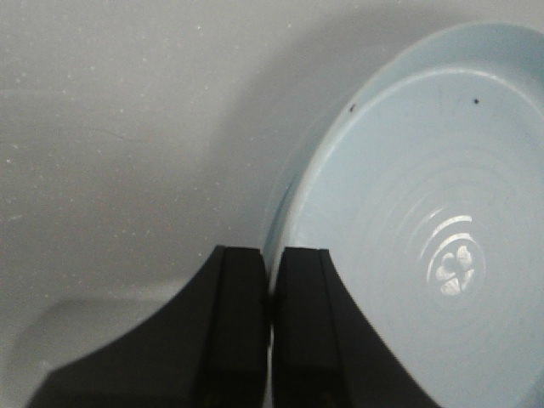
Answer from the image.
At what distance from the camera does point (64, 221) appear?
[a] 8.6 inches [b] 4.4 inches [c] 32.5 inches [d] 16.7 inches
[b]
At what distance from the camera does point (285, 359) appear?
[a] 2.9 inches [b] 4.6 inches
[a]
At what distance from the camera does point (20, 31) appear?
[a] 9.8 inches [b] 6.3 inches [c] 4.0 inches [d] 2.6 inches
[c]
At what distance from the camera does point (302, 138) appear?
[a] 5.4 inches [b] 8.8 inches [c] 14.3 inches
[a]
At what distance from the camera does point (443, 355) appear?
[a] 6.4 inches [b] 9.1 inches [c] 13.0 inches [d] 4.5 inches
[a]
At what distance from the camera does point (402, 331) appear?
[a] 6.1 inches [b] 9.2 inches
[a]
